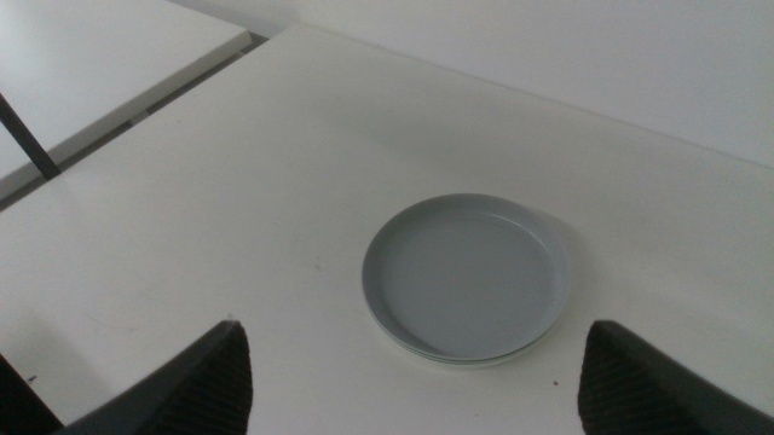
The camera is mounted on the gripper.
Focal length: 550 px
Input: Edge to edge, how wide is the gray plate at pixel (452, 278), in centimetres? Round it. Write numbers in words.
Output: Eighteen centimetres
